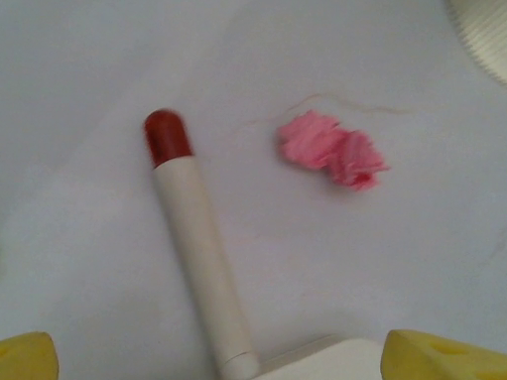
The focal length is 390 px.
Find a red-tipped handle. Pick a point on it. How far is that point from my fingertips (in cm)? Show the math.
Where the fingertips would meet: pixel (219, 351), depth ≈ 9.4 cm
Red-tipped handle: pixel (193, 237), depth ≈ 20.3 cm
Forward = object depth - fingertip depth = 20.3 - 9.4 = 10.9 cm
Right of the fingertips ≈ -1.1 cm
Down from the fingertips ≈ -1.8 cm
Distance = √(forward² + right² + down²) = √(10.9² + (-1.1)² + (-1.8)²) = 11.1 cm
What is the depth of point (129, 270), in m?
0.21
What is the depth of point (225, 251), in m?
0.22
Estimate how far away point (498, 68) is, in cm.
28.4
